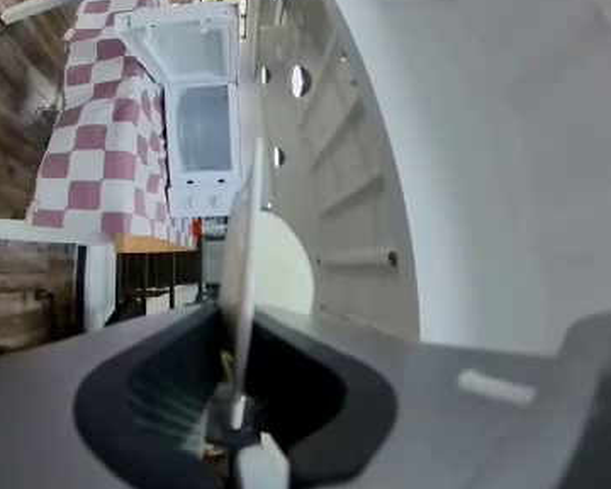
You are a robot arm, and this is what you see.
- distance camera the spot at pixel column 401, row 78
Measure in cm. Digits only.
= 204
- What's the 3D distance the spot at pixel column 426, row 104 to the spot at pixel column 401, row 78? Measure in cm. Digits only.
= 32
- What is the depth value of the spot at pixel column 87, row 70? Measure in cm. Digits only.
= 39
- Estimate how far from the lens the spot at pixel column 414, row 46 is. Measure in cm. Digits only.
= 215
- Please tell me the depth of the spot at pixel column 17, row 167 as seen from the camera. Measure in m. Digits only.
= 0.62
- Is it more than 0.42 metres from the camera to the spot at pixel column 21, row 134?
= yes
